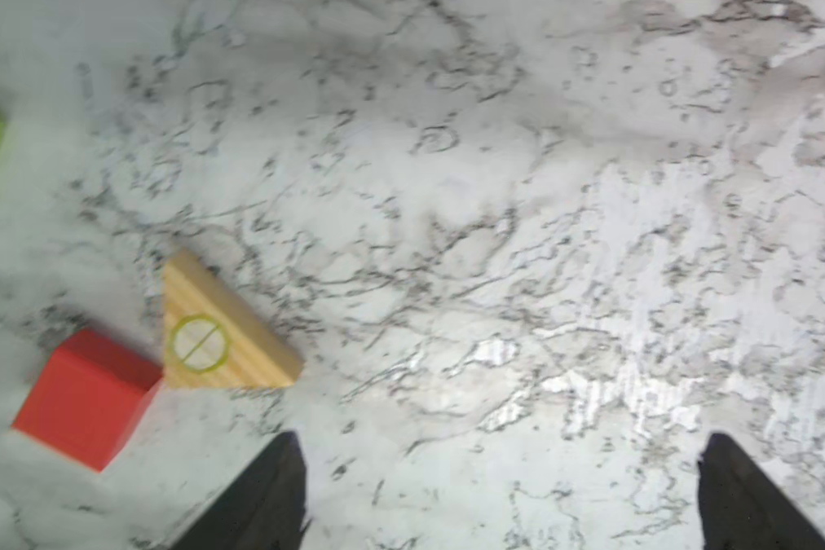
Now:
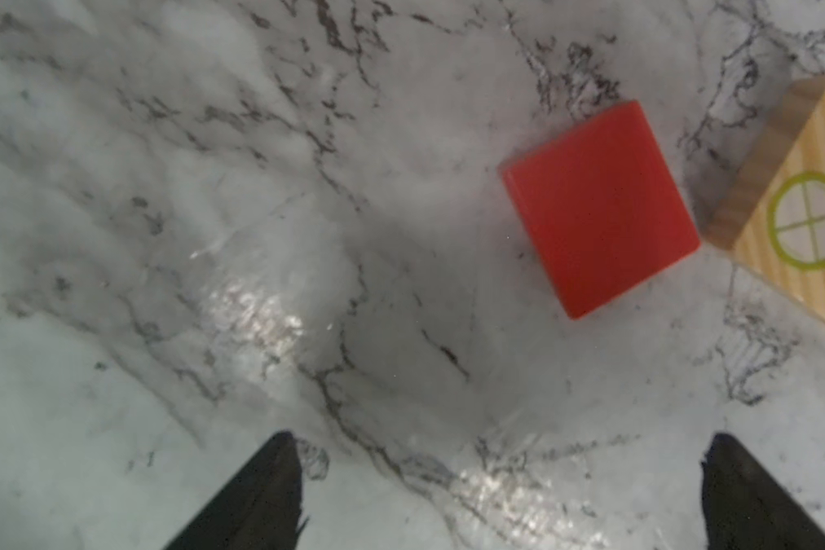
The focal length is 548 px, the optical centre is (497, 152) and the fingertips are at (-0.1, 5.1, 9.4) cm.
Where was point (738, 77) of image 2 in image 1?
[152, 265]
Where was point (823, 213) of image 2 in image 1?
[205, 335]
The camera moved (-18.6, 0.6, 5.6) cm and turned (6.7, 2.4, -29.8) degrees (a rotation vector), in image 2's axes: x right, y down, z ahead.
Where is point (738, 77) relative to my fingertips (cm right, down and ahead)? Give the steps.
Match in image 1: (152, 265)
Lens distortion: small
With the camera's turn undone = (152, 265) rotated by (-6.7, -2.4, 29.8) degrees = (88, 132)
Shift in x = 88 - 738 = -650 px
Pixels from centre = 88 - 497 = -409 px
Depth = (focal length * move right - pixels from centre * move ahead) / shift = (548 * (-18.6) - (-409) * 5.6) / (-650) = (-10192.8 - (-2290.4)) / (-650) = -7902.4 / (-650) = 12.2 cm
Right of the camera = (x - centre x) * depth / focal length = (738 - 497) * 12.2 / 548 = 5.4 cm
Down from the camera = (y - centre y) * depth / focal length = (77 - 152) * 12.2 / 548 = -1.7 cm
From the fingertips = (right, down, depth) - fingertips = (5.4, -1.7, 12.2) - (-0.1, 5.1, 9.4) = (5.5, -6.8, 2.8) cm
Between the fingers? no
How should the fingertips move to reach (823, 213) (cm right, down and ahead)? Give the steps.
Match in image 1: (205, 335)
Lens distortion: small
With the camera's turn undone = (205, 335) rotated by (-6.7, -2.4, 29.8) degrees = (94, 223)
Shift in x = 94 - 823 = -729 px
Pixels from centre = 94 - 497 = -403 px
Depth = (focal length * move right - pixels from centre * move ahead) / shift = (548 * (-18.6) - (-403) * 5.6) / (-729) = (-10192.8 - (-2256.8)) / (-729) = -7936 / (-729) = 10.9 cm
Right of the camera = (x - centre x) * depth / focal length = (823 - 497) * 10.9 / 548 = 6.5 cm
Down from the camera = (y - centre y) * depth / focal length = (213 - 152) * 10.9 / 548 = 1.2 cm
From the fingertips = (right, down, depth) - fingertips = (6.5, 1.2, 10.9) - (-0.1, 5.1, 9.4) = (6.6, -3.9, 1.5) cm
Between the fingers? no
